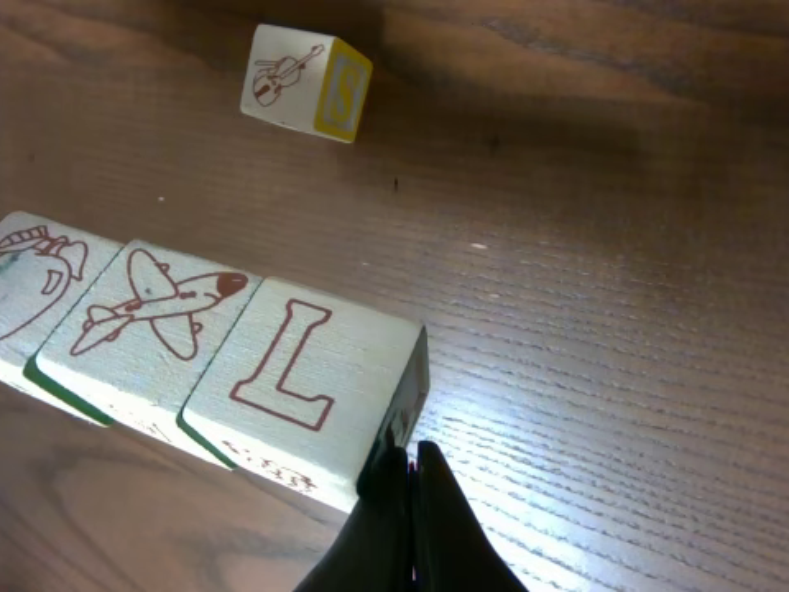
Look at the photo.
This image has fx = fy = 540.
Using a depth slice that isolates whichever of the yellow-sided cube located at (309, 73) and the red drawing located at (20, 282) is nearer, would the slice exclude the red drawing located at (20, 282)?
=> no
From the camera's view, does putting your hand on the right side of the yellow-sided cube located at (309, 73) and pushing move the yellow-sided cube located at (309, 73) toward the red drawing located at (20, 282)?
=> yes
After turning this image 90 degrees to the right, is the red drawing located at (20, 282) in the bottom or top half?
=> top
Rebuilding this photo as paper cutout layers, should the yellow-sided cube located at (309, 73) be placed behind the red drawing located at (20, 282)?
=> yes
